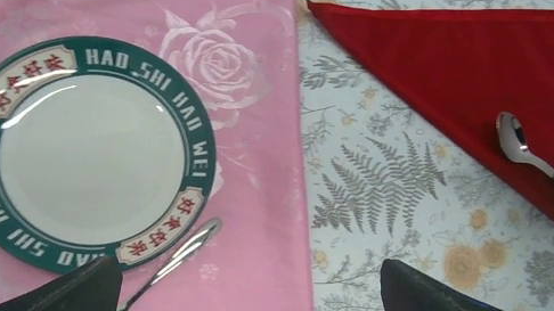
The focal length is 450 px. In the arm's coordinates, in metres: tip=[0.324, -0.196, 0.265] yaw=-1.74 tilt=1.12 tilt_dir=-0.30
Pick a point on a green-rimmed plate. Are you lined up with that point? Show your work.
Green-rimmed plate: at (86, 154)
Spot straight below the gripper: (178, 297)
Error right in the image ≈ -0.082 m
Error up in the image ≈ 0.115 m
Image right, in the arm's axes = (cos(yaw), sin(yaw)) = (cos(-1.74), sin(-1.74)) = (-0.168, -0.986)
Image up, in the arm's axes = (-sin(yaw), cos(yaw)) = (0.986, -0.168)
Move = error right × image right + error up × image up = -0.082 × (-0.168, -0.986) + 0.115 × (0.986, -0.168) = (0.127, 0.062) m
New position = tip + move = (0.324, -0.196) + (0.127, 0.062) = (0.451, -0.134) m
Length of the move = √(0.127² + 0.062²) = 0.141 m
Lined up (within 0.02 m)? 0.141 ≥ 0.02, so no
